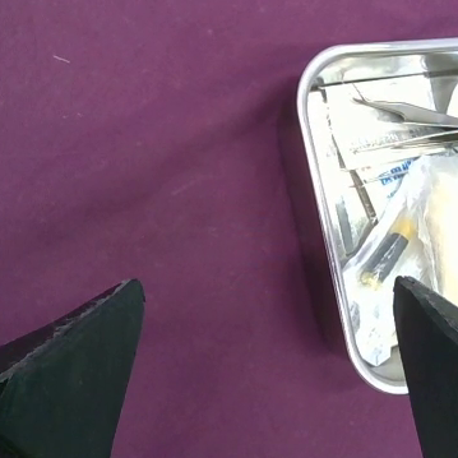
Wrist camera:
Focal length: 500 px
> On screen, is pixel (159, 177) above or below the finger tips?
above
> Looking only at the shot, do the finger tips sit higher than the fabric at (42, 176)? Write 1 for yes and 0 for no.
0
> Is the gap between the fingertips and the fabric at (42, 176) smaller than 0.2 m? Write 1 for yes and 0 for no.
1
